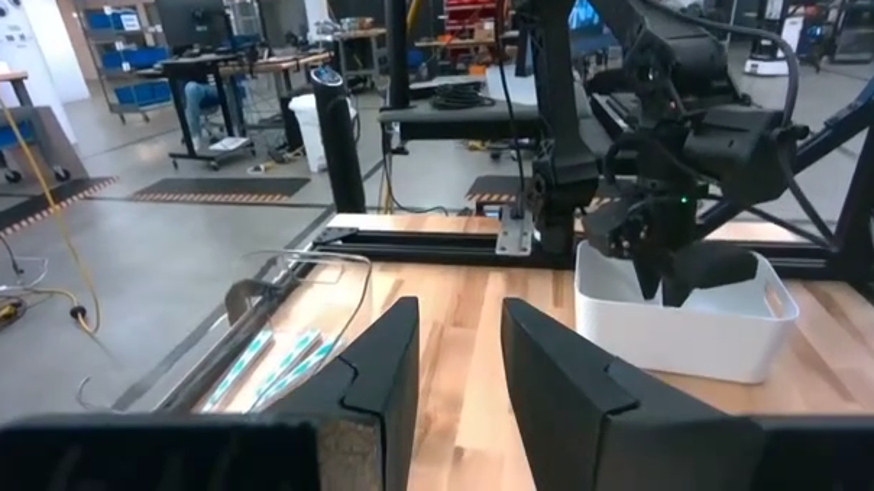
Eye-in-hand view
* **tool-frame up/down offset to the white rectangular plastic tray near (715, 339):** Down 18.7 centimetres.
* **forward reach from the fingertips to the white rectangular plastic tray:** 28.2 centimetres.
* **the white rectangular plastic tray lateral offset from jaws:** Right 26.7 centimetres.
